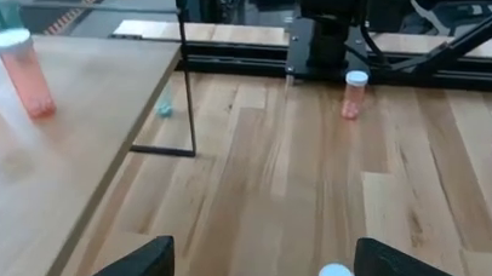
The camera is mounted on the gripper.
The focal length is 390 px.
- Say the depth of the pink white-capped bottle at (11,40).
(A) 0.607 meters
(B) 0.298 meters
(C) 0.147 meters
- B
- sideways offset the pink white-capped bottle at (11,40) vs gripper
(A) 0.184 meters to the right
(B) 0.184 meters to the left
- B
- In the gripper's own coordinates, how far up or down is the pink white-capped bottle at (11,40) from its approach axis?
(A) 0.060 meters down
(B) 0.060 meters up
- B
